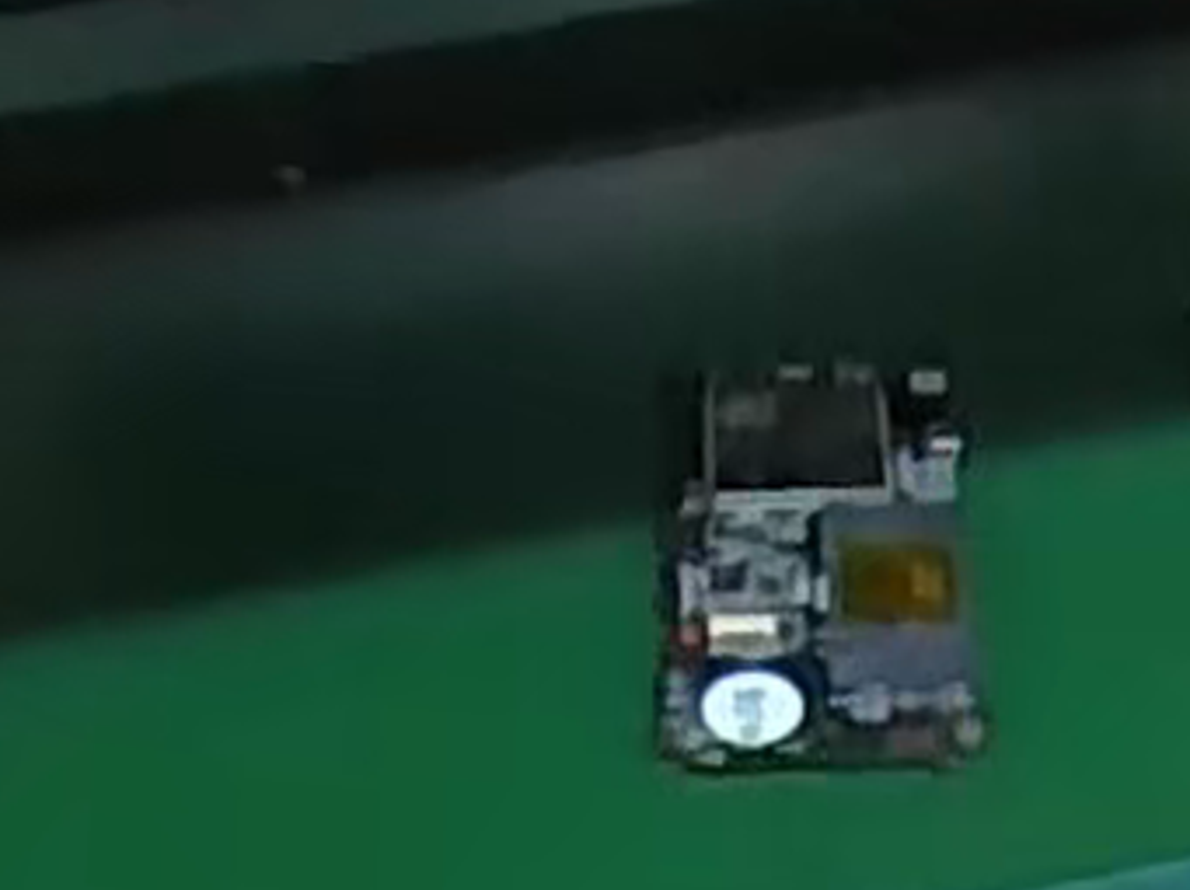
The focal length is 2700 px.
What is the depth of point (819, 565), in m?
0.58
